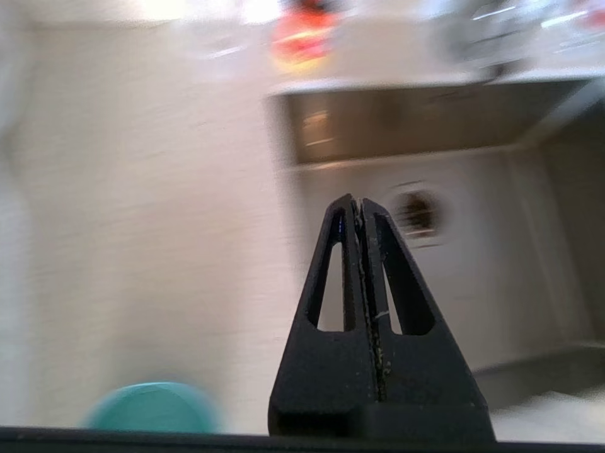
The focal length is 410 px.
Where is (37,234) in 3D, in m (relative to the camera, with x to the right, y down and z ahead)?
(-0.260, 0.008, 0.410)

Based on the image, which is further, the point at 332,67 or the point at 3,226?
the point at 332,67

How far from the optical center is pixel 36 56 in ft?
1.470

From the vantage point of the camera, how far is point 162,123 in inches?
18.37

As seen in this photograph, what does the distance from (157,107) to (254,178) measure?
139mm

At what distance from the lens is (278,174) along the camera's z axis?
467mm

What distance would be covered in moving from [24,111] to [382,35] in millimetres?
430

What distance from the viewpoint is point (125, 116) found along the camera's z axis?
18.25 inches

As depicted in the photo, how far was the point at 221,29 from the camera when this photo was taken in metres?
0.501

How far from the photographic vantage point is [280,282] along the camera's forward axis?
16.79 inches

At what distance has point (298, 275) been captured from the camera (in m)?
0.429

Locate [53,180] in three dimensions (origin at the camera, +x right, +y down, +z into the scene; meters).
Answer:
(-0.255, -0.047, 0.429)

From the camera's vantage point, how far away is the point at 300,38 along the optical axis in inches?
17.52

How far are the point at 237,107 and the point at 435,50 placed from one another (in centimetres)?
27.8

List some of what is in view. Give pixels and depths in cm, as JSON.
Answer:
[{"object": "steel sink", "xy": [482, 251], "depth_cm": 47.3}]

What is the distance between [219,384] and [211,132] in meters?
0.272
